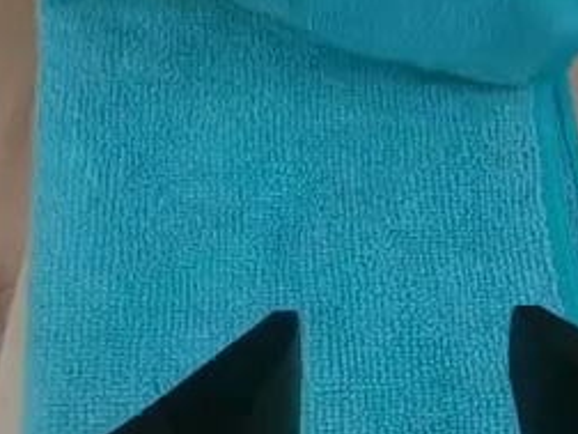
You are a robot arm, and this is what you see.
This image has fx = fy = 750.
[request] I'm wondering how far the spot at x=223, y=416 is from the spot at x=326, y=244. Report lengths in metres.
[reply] 0.127 m
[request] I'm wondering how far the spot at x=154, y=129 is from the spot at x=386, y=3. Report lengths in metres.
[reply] 0.072 m
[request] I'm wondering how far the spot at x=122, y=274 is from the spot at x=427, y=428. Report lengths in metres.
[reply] 0.088 m
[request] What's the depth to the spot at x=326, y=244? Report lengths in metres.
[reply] 0.197 m
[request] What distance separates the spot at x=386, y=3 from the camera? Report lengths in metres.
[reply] 0.193 m
